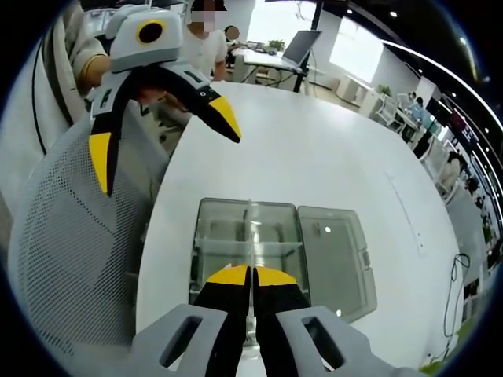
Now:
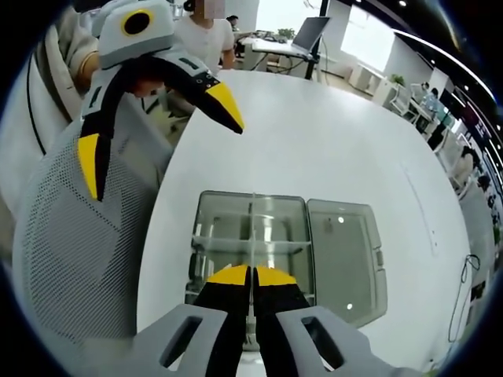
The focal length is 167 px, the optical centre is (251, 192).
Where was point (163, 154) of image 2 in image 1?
[159, 161]
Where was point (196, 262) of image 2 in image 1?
[198, 264]
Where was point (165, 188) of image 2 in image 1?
[163, 195]
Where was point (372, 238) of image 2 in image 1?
[358, 240]
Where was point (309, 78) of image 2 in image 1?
[297, 90]
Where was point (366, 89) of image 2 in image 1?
[353, 101]
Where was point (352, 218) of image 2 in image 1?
[339, 223]
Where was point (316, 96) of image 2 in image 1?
[305, 109]
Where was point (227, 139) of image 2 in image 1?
[223, 148]
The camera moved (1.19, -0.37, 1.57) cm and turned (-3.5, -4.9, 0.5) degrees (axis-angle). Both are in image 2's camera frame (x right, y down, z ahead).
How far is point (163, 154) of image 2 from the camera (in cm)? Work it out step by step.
In image 1: (159, 161)
Lens distortion: too large to triangulate
Depth ≈ 25.7 cm
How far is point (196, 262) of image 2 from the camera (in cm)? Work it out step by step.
In image 1: (198, 264)
Lens distortion: too large to triangulate
Depth ≈ 13.9 cm
